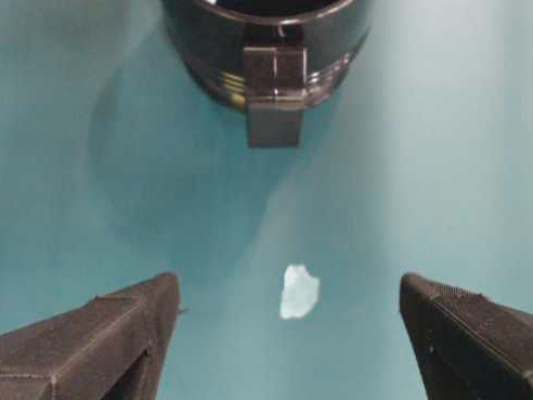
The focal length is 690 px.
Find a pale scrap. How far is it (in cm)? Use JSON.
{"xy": [299, 291], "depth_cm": 23.0}
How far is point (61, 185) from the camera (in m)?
0.233
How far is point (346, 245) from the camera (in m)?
0.234
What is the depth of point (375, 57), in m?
0.250
